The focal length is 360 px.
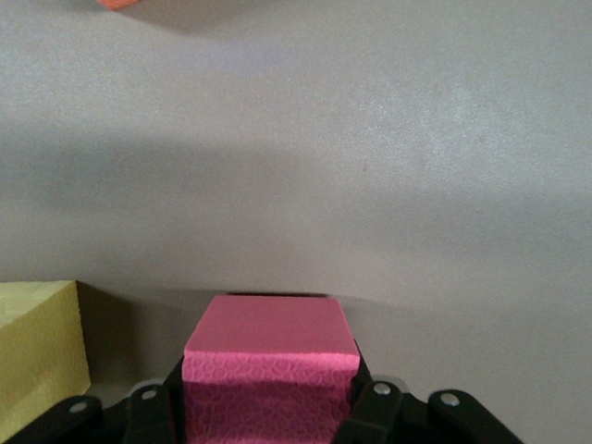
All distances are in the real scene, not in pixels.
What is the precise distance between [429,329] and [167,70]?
0.602 ft

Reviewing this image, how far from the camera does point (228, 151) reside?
0.17 m

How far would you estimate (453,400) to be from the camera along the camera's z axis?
103mm

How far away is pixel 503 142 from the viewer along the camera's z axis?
0.17 m

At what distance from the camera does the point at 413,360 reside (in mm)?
195

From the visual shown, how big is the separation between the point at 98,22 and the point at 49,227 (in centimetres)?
9.7

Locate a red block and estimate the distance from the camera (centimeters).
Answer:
(271, 371), 11.9 centimeters

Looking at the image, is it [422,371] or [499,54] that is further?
[422,371]

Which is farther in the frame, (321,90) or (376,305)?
(376,305)

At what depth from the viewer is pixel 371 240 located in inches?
7.09

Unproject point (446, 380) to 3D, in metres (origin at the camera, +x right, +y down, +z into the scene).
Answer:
(0.083, 0.088, 0.198)

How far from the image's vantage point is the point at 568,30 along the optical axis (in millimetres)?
164

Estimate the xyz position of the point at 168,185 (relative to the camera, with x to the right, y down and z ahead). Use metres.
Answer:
(-0.062, -0.018, 0.171)

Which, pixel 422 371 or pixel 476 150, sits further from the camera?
pixel 422 371

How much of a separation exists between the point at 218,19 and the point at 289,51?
0.03 meters

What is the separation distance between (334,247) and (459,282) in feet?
0.23

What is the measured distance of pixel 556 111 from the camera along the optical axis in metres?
0.17

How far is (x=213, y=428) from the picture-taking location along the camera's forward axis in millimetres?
120
